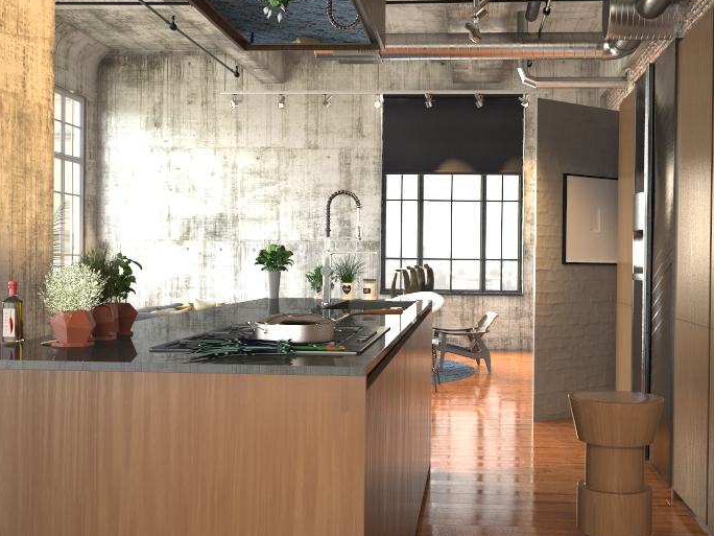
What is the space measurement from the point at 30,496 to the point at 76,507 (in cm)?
14

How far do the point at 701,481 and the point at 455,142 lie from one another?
37.7 ft

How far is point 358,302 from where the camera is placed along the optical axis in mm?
6679

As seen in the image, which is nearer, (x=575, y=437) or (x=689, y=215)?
(x=689, y=215)

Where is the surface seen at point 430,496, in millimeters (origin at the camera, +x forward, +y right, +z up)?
(6060, 484, -1502)

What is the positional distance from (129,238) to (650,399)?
14147mm

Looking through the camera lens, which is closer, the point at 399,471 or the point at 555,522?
the point at 399,471

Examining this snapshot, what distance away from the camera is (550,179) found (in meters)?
8.93

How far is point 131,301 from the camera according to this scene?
17.0 meters

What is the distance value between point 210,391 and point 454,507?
356 centimetres

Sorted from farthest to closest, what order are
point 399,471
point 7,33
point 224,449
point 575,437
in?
point 575,437, point 7,33, point 399,471, point 224,449

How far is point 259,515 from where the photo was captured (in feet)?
8.48

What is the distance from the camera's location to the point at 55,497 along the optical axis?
2655mm

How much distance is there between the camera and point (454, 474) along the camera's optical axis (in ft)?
21.9

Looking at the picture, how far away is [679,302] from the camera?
5863mm

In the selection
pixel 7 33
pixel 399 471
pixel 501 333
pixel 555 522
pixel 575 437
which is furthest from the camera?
pixel 501 333

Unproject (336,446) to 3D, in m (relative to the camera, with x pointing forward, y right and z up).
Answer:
(2.56, -0.06, -0.49)

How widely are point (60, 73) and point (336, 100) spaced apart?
4.63 metres

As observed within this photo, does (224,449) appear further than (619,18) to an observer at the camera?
No

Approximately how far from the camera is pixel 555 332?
9002 mm

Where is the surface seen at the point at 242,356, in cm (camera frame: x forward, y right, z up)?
(279, -34, -27)

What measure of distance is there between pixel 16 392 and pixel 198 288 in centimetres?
1426

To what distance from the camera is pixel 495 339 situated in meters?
16.2
